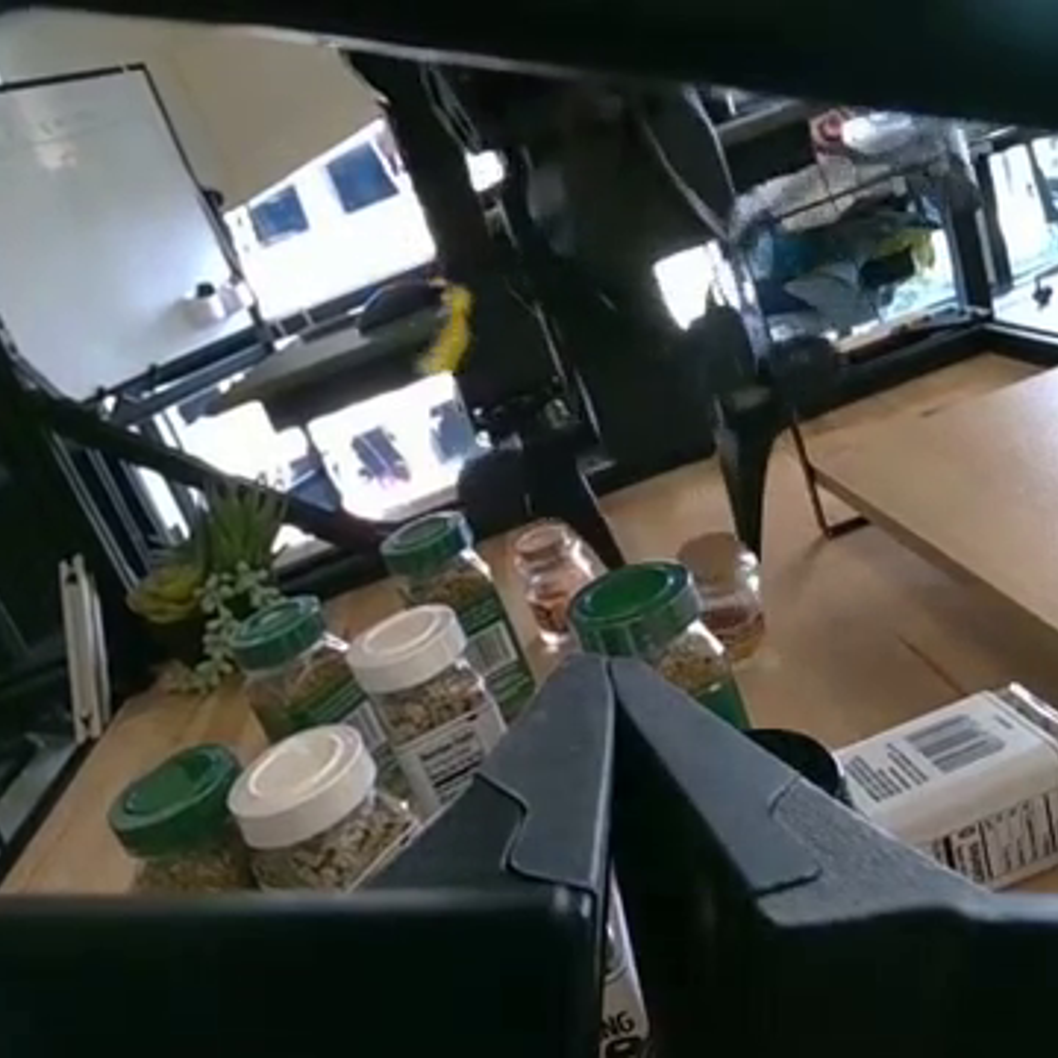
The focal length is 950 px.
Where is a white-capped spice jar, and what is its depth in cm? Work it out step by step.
Position in the image: (445, 724)
Edge pixels: (385, 728), (484, 683)
Apparent span = √((484 − 385)² + (728 − 683)²) = 109 px
Physical span ≈ 4.1 cm
Depth = focal length × physical span / apparent span = 950 × 4.1 / 109 = 35.7 cm
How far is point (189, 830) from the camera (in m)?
0.30
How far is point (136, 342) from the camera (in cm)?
223.8
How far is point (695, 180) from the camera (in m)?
0.33
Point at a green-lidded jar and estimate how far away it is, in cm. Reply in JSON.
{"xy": [639, 603], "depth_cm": 31.2}
